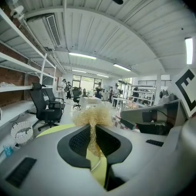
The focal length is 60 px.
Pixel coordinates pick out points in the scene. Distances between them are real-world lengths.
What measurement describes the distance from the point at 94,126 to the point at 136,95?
15.696 ft

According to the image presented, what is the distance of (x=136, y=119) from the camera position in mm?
109

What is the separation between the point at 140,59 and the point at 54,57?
4286 millimetres

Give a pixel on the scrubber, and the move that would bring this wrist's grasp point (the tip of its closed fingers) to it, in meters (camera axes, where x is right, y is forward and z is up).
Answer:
[92,117], offset (-0.007, -0.003, 0.013)

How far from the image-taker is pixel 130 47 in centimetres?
168.6

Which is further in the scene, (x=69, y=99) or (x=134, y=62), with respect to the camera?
(x=69, y=99)

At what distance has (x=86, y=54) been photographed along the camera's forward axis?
2.083 m

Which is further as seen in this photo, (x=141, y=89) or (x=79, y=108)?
(x=141, y=89)

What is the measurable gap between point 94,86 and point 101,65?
191.0cm

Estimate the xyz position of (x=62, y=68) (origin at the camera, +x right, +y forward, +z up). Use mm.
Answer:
(-2740, 3690, 2313)

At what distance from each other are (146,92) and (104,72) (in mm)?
3434

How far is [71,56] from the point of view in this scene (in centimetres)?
269.1

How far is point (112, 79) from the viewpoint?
17.183 ft

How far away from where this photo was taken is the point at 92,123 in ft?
0.344

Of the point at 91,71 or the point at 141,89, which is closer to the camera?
the point at 141,89

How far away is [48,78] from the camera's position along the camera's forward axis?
1.945 m

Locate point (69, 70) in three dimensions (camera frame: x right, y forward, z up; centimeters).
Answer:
(-253.1, 453.1, 247.4)

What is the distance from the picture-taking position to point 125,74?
15.422 feet
